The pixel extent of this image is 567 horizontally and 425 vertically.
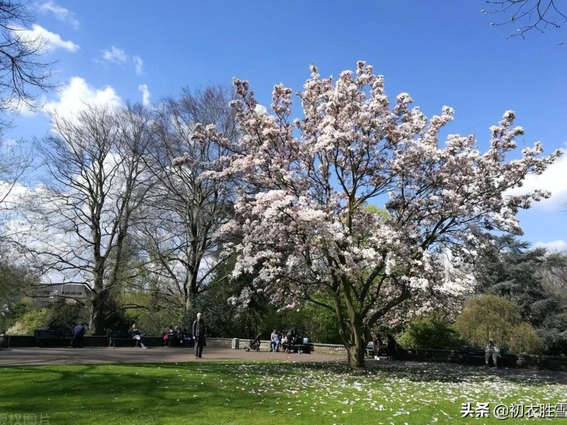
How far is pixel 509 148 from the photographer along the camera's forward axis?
13.4m

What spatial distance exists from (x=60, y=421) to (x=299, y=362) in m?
10.7

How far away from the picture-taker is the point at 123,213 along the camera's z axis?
1129 inches

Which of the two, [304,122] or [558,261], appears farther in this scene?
[558,261]

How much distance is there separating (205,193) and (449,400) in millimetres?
21227

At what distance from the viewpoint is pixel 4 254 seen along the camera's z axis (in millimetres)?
18045

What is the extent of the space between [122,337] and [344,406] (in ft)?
60.7

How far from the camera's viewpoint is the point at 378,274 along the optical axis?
14.4 m

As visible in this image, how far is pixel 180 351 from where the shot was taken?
797 inches

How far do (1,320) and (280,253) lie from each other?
22598 mm

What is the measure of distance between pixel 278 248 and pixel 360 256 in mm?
2875

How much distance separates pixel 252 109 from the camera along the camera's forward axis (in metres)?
14.6

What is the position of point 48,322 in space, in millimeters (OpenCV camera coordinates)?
(-15221, 7119, 29153)

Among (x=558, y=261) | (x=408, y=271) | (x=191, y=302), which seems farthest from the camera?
(x=558, y=261)

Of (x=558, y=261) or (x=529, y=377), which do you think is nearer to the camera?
(x=529, y=377)

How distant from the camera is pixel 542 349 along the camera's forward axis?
25222 mm

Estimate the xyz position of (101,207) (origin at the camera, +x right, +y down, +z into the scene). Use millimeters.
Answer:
(-11611, -299, 28599)

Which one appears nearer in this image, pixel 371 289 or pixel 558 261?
pixel 371 289

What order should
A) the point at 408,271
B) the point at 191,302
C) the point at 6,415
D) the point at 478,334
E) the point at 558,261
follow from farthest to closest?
the point at 558,261 > the point at 191,302 > the point at 478,334 > the point at 408,271 > the point at 6,415

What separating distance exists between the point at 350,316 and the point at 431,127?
6579 millimetres

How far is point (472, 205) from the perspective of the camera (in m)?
13.0

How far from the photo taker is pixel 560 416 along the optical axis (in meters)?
7.93

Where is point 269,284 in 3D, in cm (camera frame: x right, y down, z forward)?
(-46, 234, 1468)
